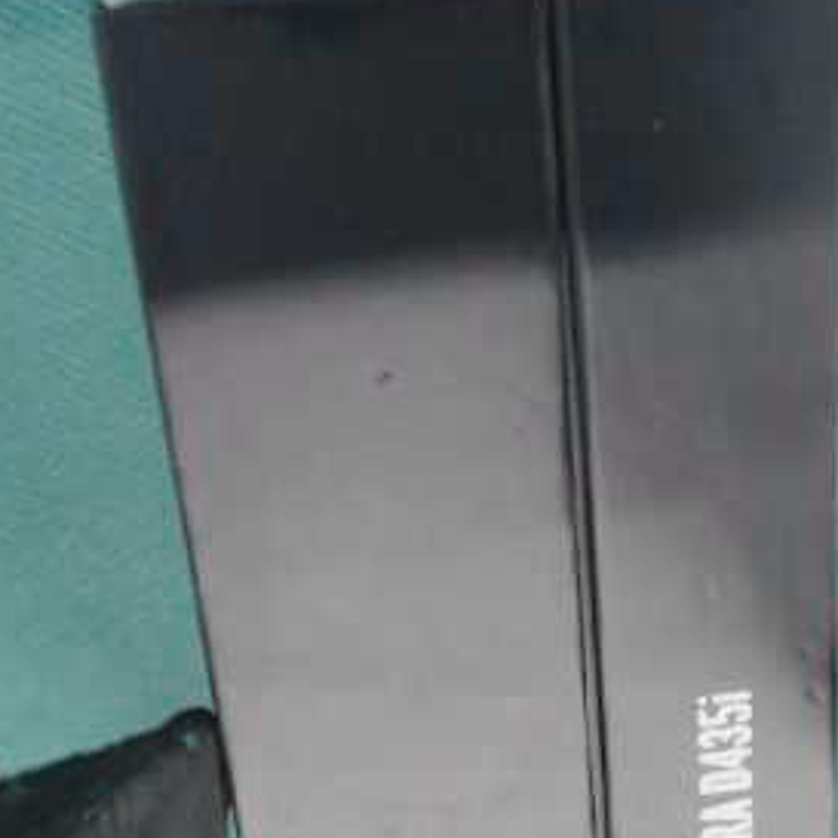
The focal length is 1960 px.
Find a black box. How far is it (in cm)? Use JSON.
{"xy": [489, 234], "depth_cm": 13.3}
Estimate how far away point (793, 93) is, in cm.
13.0
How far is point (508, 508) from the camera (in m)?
0.14
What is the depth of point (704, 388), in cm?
14.0
